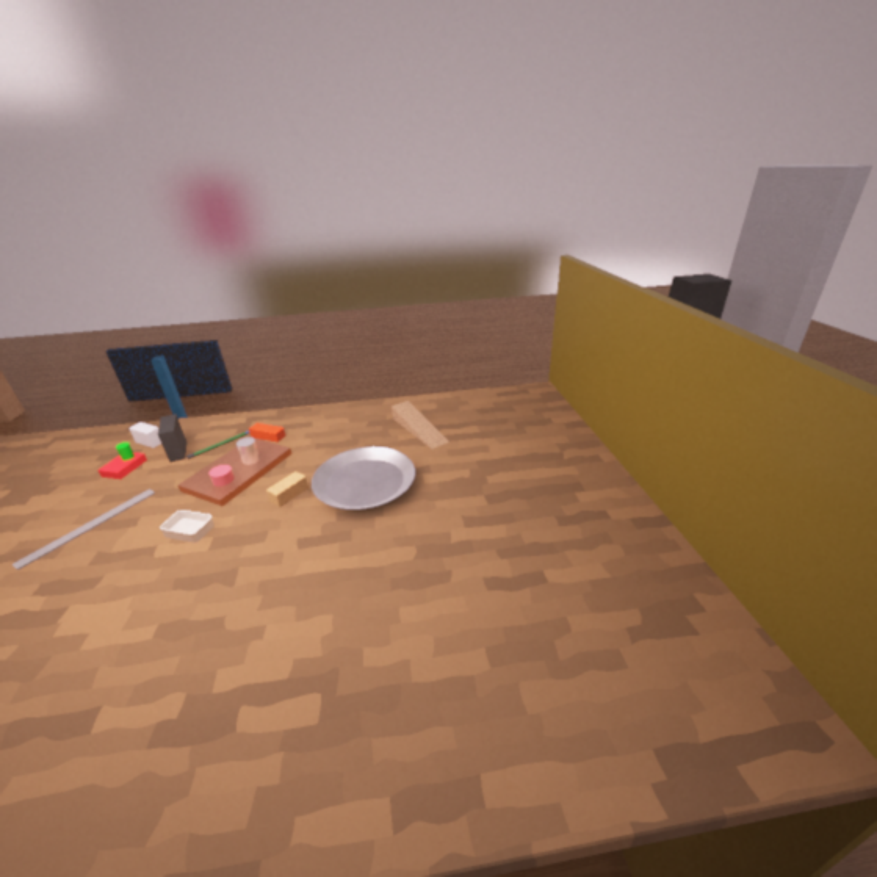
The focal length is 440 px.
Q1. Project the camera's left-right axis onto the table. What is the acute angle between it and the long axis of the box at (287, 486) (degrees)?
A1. 55°

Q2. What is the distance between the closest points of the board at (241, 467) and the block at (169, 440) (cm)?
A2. 9.1cm

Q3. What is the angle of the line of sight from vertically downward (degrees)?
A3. 58°

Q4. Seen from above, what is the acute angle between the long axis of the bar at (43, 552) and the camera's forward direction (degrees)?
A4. 34°

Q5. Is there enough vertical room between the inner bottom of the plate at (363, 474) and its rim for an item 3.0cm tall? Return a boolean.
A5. False

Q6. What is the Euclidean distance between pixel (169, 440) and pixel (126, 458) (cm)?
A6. 9.8cm

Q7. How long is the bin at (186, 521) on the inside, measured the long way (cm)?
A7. 6.7cm

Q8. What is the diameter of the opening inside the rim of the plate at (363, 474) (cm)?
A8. 19.3cm

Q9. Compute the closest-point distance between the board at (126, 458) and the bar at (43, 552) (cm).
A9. 9.2cm

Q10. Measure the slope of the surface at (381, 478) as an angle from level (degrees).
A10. 0°

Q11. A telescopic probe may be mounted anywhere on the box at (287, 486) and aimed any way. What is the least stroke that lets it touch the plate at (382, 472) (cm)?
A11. 1.0cm

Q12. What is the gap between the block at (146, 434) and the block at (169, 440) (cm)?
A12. 3.1cm

